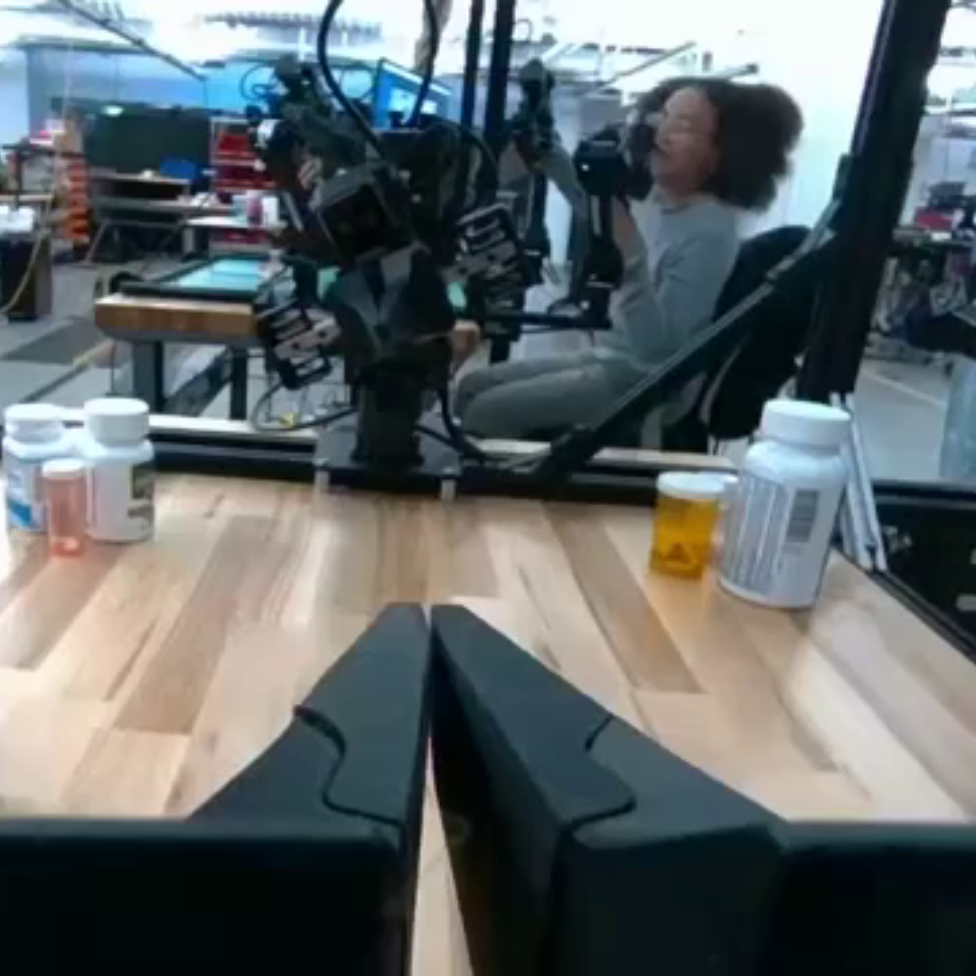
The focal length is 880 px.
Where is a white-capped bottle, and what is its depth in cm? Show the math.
Location: (779, 519)
Edge pixels: (759, 603), (809, 403)
Apparent span = sqrt((809 - 759)**2 + (603 - 403)**2) = 206 px
Actual span ~ 13.8 cm
Distance = focal length * actual span / apparent span = 880 * 13.8 / 206 = 59.0 cm
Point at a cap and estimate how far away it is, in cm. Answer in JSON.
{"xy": [809, 424], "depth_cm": 56.2}
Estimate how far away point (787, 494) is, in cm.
56.9
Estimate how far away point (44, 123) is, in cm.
454.7
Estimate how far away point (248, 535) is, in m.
0.66
